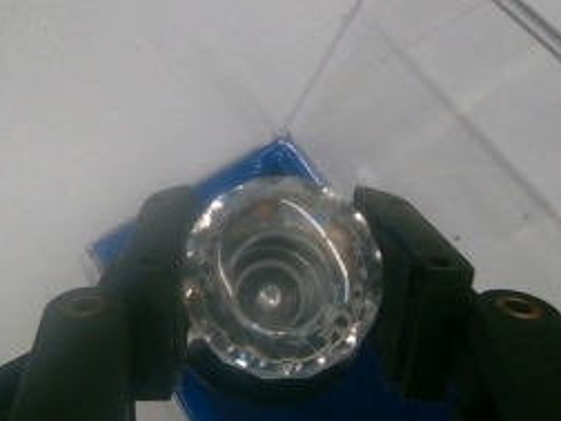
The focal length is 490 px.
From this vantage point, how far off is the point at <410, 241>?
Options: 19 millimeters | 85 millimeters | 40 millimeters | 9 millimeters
85 millimeters
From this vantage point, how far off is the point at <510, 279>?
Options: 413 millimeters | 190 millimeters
190 millimeters
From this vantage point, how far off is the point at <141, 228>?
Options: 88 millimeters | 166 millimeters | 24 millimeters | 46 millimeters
88 millimeters
